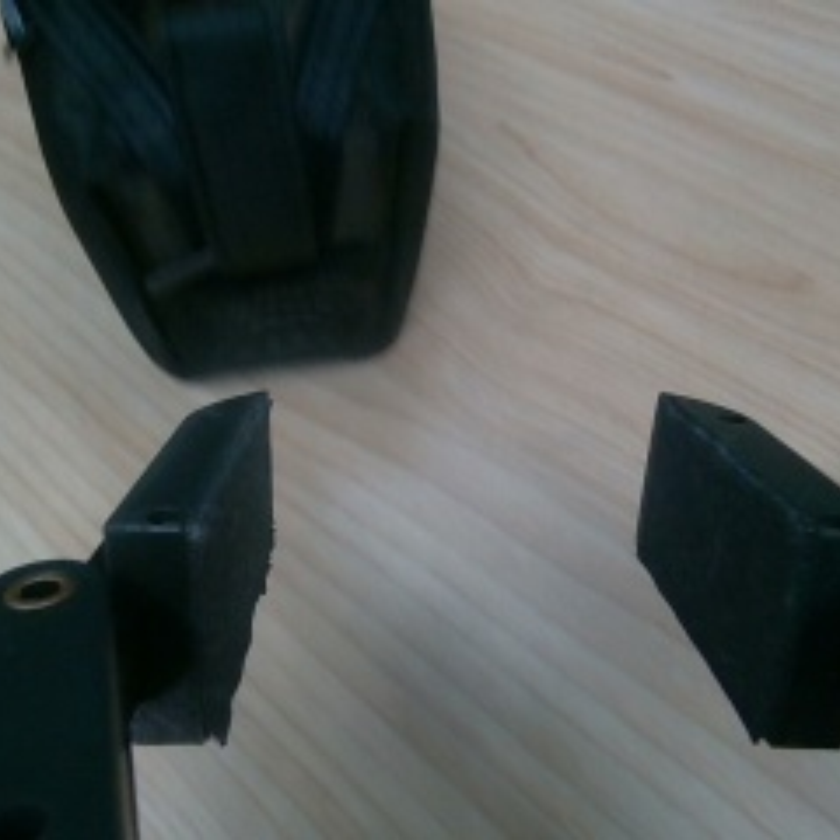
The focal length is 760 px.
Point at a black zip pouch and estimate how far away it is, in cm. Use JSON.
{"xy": [239, 113], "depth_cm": 12.7}
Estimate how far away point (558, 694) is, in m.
0.13
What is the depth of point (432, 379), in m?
0.17
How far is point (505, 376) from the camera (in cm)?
17.6
